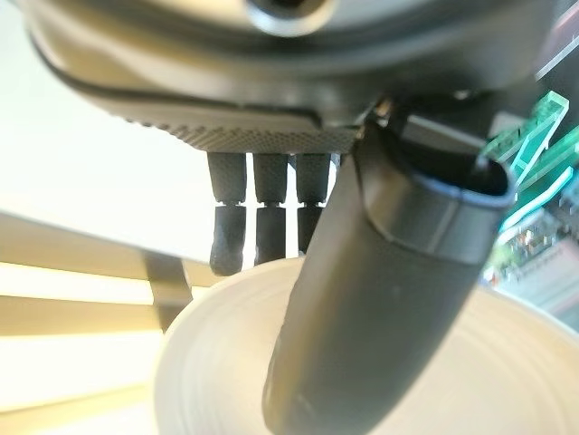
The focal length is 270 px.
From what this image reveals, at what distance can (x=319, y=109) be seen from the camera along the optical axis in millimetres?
59

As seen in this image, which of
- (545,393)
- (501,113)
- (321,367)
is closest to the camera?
(501,113)

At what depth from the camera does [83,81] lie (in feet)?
0.170

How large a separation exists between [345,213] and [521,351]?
0.105 metres

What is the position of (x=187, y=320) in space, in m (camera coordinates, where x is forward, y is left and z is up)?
(0.130, 0.053, -0.042)

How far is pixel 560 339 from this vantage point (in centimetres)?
10.2

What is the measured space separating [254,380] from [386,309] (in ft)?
0.368

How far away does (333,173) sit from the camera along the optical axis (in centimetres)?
12.8

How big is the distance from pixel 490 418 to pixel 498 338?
47 mm

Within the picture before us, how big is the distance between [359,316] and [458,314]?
0.073ft

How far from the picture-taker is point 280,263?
0.121 metres

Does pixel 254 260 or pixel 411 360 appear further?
pixel 254 260

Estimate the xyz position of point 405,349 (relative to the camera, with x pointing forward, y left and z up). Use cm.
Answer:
(6.5, -2.4, -2.8)

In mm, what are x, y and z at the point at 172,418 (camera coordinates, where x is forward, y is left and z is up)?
(128, 59, -86)

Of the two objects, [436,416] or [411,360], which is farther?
[436,416]

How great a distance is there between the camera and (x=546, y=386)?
0.112 m

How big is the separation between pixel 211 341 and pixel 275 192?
3.15 inches

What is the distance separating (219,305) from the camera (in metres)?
0.131

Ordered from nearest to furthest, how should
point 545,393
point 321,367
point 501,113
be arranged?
point 501,113, point 321,367, point 545,393

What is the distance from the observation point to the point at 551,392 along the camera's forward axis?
0.113m

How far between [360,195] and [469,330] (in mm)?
94

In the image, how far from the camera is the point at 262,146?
0.088 m

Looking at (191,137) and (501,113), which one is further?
(191,137)
